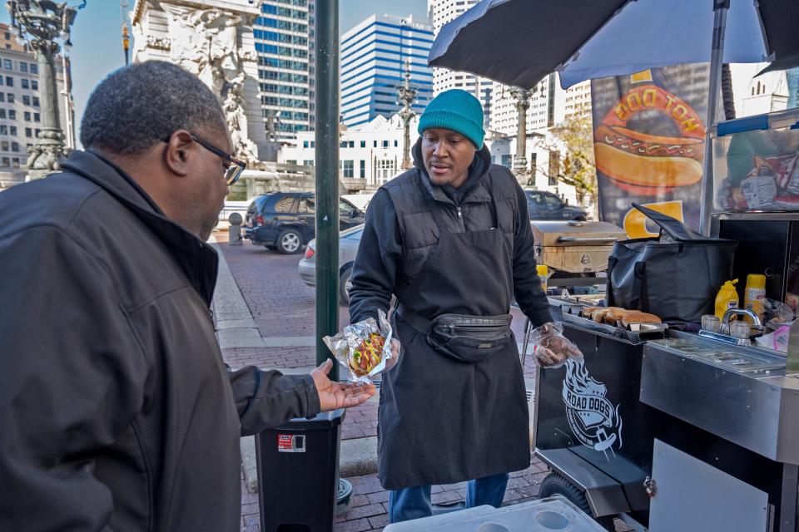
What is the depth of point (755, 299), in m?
2.662
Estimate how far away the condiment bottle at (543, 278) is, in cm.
486.5
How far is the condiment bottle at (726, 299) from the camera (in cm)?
264.3
